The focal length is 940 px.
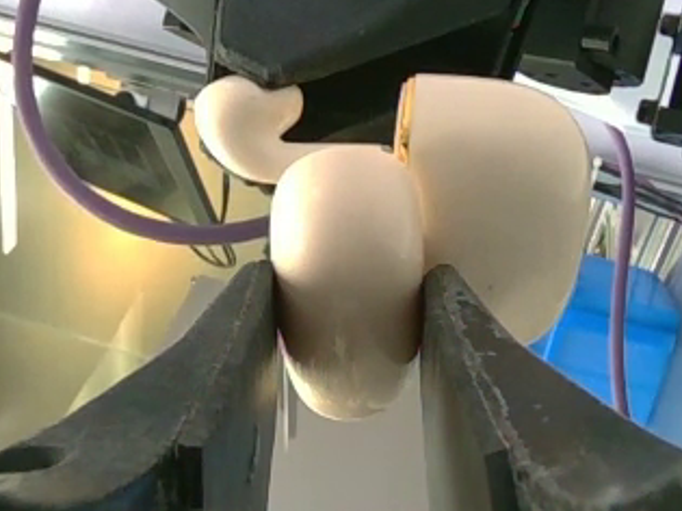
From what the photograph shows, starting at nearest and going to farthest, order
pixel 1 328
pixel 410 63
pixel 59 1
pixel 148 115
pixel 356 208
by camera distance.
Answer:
pixel 356 208 → pixel 410 63 → pixel 148 115 → pixel 59 1 → pixel 1 328

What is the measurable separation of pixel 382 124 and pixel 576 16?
16.5cm

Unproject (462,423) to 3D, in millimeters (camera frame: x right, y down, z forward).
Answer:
(11, 15, 87)

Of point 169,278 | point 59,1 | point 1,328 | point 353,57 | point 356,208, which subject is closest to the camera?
point 356,208

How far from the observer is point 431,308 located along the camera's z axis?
0.12 m

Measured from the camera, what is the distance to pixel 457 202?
139 mm

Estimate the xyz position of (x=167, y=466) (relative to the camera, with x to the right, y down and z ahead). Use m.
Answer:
(-0.013, 0.016, 0.072)

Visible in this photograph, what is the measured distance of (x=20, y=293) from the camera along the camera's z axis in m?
3.69

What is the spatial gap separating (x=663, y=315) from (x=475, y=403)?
821 millimetres

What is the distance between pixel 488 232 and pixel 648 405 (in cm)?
81.0

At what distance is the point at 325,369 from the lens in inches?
5.36

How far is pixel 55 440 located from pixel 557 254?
0.291 feet

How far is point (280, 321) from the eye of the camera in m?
0.14

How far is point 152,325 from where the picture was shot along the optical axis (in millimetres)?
3653

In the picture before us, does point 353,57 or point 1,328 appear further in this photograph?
point 1,328

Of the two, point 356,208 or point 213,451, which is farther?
point 356,208

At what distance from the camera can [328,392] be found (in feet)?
0.46

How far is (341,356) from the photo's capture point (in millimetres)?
134

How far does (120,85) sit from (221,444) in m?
0.91

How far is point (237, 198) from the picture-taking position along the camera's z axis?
1012 millimetres

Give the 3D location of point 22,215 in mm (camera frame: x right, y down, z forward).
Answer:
(-1168, -151, 3454)

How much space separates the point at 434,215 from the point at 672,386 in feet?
2.53

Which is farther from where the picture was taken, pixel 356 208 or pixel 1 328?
pixel 1 328
